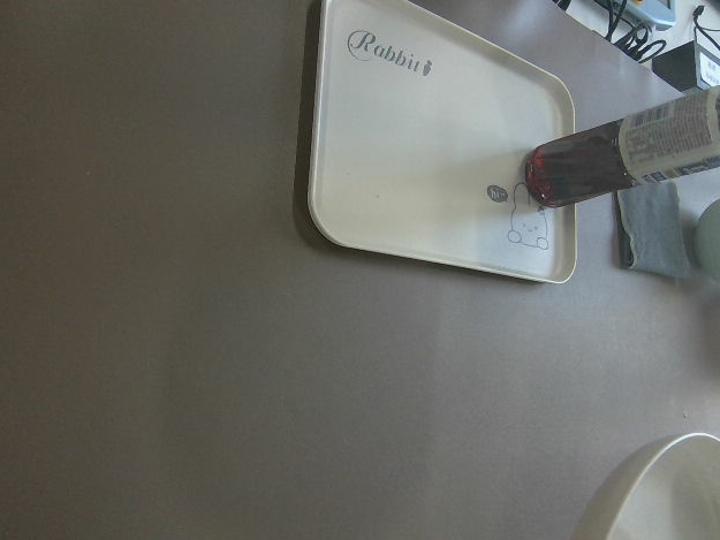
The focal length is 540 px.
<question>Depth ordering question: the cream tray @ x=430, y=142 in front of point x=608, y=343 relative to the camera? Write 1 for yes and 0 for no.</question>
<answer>1</answer>
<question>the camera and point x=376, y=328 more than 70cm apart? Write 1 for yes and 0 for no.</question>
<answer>0</answer>
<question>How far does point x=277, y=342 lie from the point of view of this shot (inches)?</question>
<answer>In this image, the depth of point x=277, y=342 is roughly 14.5in.</answer>
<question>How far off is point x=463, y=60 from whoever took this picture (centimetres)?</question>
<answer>Point x=463, y=60 has a depth from the camera of 50.1cm.</answer>
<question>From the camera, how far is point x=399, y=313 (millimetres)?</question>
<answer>From the viewpoint of this photo, point x=399, y=313 is 428mm away.</answer>
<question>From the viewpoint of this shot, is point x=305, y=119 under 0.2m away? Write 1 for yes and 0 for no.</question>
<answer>0</answer>
